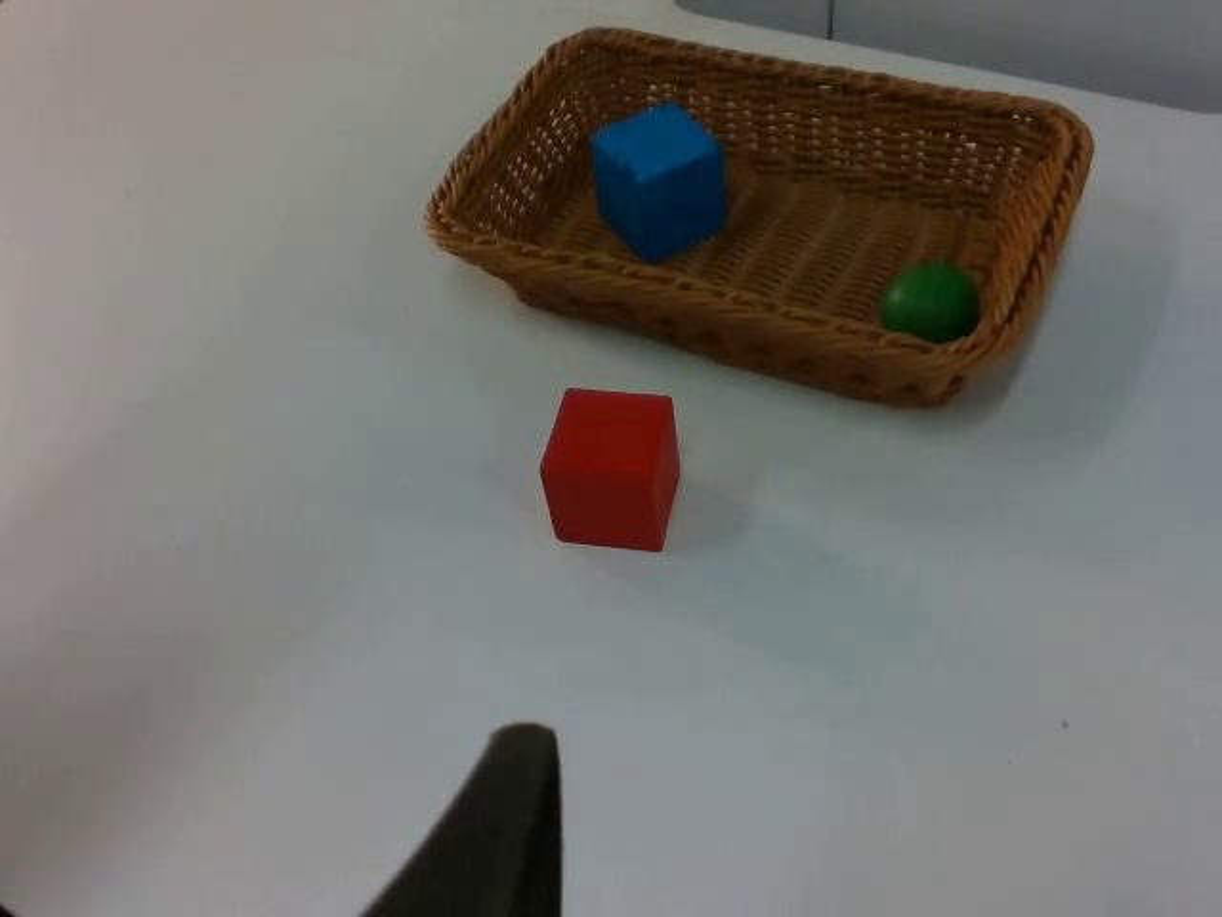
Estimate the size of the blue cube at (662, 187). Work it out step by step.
Real size ≈ 7.0 cm
Edge pixels: (635, 117), (686, 246)
Apparent size = √((686 - 635)² + (246 - 117)²) = 139 px
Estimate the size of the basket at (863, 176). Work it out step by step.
Real size ≈ 29.8 cm
Edge pixels: (452, 163), (1051, 267)
Apparent size = √((1051 - 452)² + (267 - 163)²) = 608 px
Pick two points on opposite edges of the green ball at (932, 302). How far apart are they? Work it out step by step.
Real size ≈ 4.0 cm
Edge pixels: (883, 302), (978, 302)
Apparent size = 978 - 883 = 95 px
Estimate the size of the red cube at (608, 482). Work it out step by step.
Real size ≈ 6.6 cm
Edge pixels: (602, 546), (618, 392)
Apparent size = √((618 - 602)² + (546 - 392)²) = 155 px
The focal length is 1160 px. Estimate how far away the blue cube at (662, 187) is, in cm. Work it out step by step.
Distance = focal length × real size / apparent size = 1160 × 7.0 / 139 = 58.4 cm
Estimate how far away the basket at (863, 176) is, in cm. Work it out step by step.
Distance = focal length × real size / apparent size = 1160 × 29.8 / 608 = 56.9 cm
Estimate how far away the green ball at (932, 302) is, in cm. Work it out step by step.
Distance = focal length × real size / apparent size = 1160 × 4.0 / 95 = 48.8 cm
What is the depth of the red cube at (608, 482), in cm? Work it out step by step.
Distance = focal length × real size / apparent size = 1160 × 6.6 / 155 = 49.4 cm
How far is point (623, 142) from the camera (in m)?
0.58
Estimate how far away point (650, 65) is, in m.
0.65
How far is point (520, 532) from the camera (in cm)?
51.6
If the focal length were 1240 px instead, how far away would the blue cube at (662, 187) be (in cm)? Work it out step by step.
Distance = focal length × real size / apparent size = 1240 × 7.0 / 139 = 62.4 cm
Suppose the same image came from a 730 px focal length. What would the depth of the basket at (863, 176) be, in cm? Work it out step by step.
Distance = focal length × real size / apparent size = 730 × 29.8 / 608 = 35.8 cm
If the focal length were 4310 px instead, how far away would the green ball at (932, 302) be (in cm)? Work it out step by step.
Distance = focal length × real size / apparent size = 4310 × 4.0 / 95 = 181.5 cm
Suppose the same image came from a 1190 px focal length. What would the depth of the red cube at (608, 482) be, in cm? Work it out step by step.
Distance = focal length × real size / apparent size = 1190 × 6.6 / 155 = 50.7 cm
